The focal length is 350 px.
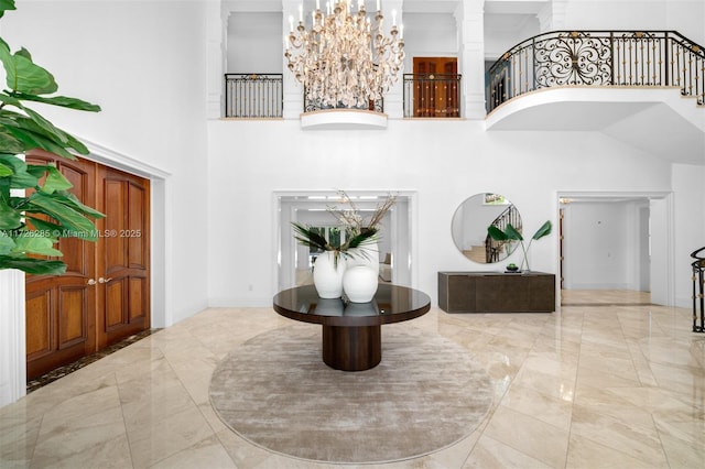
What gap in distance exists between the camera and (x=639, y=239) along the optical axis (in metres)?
8.52

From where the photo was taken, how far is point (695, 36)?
260 inches

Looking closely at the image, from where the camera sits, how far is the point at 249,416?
95.5 inches

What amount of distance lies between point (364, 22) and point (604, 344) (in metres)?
4.62

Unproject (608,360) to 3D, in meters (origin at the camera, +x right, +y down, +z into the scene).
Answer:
(2.66, 1.31, 3.61)

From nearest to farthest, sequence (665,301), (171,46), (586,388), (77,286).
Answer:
1. (586,388)
2. (77,286)
3. (171,46)
4. (665,301)

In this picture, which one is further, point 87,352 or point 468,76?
point 468,76

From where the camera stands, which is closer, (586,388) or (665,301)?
(586,388)

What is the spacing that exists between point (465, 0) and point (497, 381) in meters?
6.67

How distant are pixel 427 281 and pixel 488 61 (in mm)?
5956

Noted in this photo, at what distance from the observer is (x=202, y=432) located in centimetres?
224

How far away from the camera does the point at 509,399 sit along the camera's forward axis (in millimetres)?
2707

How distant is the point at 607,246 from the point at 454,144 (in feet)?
17.9

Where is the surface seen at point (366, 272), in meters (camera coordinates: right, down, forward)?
(0.12, 0.34, 3.14)

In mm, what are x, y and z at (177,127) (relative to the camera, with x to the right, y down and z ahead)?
(-2648, -1629, 5270)

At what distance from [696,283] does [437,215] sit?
4.94 m

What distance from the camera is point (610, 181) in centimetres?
641

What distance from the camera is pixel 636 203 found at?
8570 millimetres

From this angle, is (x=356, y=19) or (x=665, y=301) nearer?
(x=356, y=19)

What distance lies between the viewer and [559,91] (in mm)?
5105

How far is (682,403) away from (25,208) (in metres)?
4.08

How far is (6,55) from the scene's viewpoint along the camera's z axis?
84 centimetres

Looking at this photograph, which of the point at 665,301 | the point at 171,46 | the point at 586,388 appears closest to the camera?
the point at 586,388
